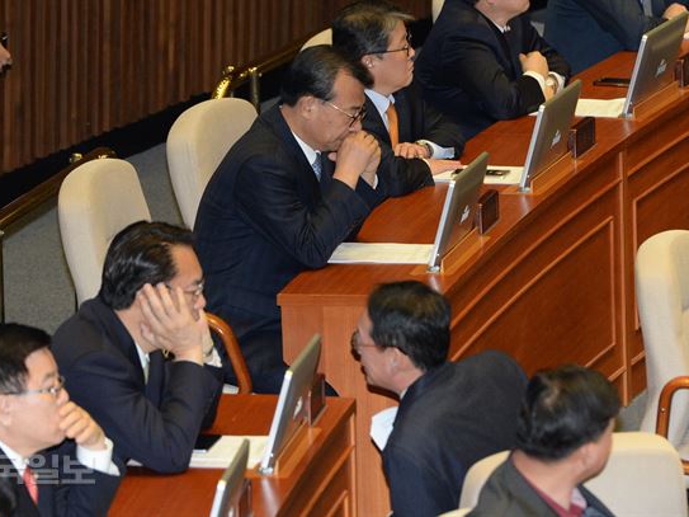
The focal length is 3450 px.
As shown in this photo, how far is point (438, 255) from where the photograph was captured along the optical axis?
33.0 ft

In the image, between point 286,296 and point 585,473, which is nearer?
point 585,473

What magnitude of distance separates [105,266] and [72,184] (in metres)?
1.69

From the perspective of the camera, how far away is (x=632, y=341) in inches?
497

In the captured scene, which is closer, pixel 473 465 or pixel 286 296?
pixel 473 465

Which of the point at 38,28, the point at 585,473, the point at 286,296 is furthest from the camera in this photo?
the point at 38,28

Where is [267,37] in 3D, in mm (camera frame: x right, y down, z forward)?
(-415, -1185, 18499)

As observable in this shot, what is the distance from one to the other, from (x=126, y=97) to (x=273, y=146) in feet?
20.3

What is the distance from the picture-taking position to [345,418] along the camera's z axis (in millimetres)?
8883

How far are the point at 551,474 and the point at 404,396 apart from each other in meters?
1.28

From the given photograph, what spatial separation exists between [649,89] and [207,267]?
9.47ft

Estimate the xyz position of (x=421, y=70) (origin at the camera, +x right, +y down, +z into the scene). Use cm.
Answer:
(30, -74, 1358)

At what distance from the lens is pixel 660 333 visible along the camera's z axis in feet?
31.5

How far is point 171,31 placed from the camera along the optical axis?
55.4ft

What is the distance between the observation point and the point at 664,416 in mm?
9526

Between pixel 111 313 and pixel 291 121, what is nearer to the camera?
pixel 111 313

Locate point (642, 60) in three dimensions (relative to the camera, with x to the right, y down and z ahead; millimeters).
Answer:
(1094, -726, 12652)

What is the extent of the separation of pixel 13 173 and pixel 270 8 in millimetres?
3483

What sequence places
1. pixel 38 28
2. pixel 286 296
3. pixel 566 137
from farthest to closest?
pixel 38 28
pixel 566 137
pixel 286 296

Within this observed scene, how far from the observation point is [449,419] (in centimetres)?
808

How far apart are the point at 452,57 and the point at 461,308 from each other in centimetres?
317

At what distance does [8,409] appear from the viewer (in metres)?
7.31

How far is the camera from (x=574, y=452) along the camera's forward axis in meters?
7.18
